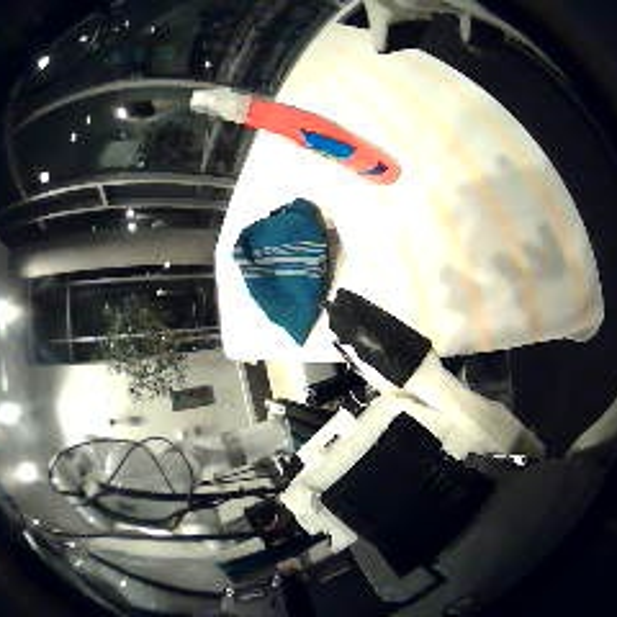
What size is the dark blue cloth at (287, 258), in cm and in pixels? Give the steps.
Physical size ≈ 23.2 cm
Endpoints: (267, 217), (317, 316)
Size in pixels = √((317 - 267)² + (316 - 217)²) = 111 px
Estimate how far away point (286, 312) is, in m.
0.42
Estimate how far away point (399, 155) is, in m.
0.22
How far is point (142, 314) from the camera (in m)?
1.91
